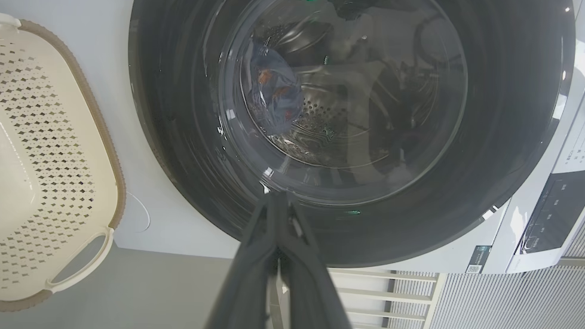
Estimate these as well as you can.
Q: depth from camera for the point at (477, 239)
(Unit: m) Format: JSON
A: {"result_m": 0.412}
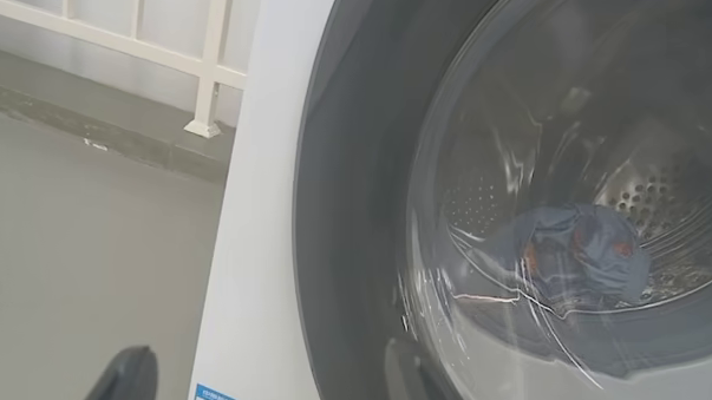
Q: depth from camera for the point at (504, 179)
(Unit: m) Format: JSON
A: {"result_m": 0.464}
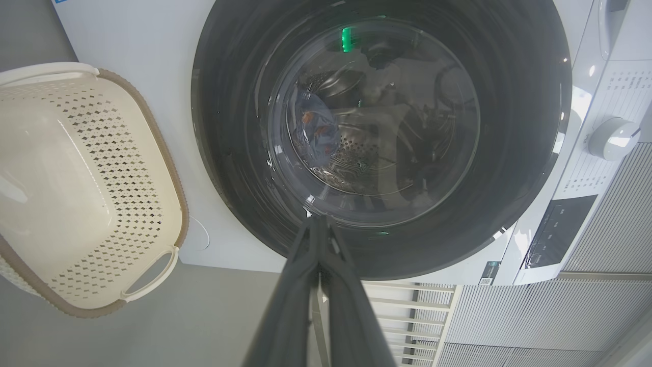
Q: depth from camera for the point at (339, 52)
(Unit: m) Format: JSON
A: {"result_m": 0.310}
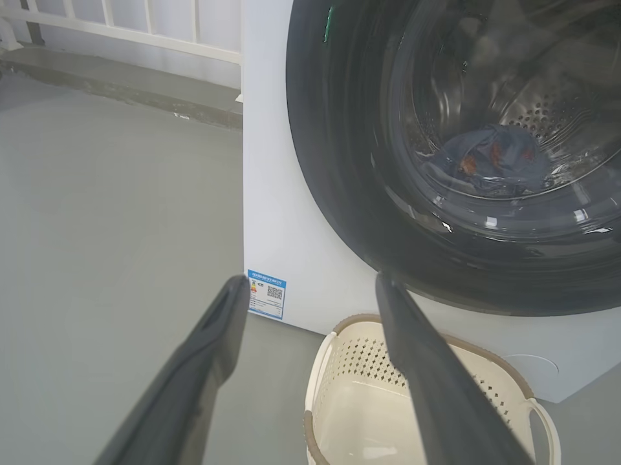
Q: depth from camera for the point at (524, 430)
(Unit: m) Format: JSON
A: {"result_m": 0.372}
